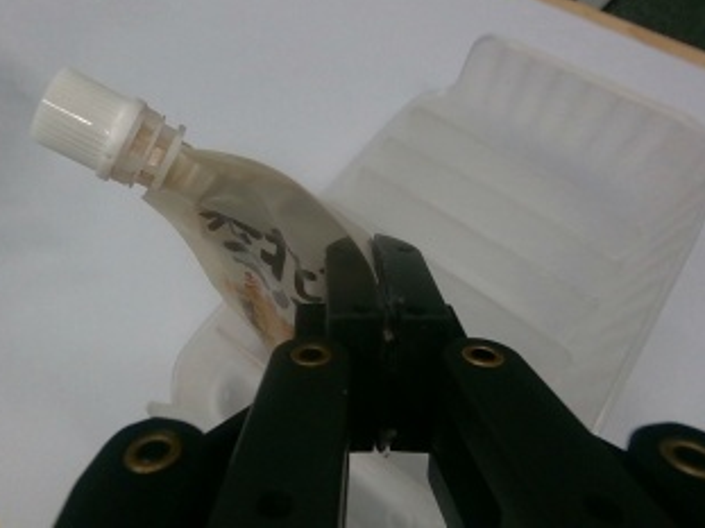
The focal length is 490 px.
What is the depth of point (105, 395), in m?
0.261
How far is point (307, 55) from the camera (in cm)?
37.8
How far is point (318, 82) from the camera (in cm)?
36.4
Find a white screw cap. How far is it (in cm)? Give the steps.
Location: (87, 116)
Edge pixels: (44, 100), (125, 141)
Span in the image = √((125 - 44)² + (141 - 100)²) = 91 px
Real span ≈ 1.8 cm
Depth = focal length · real span / span in the image = 490 · 1.8 / 91 = 9.7 cm
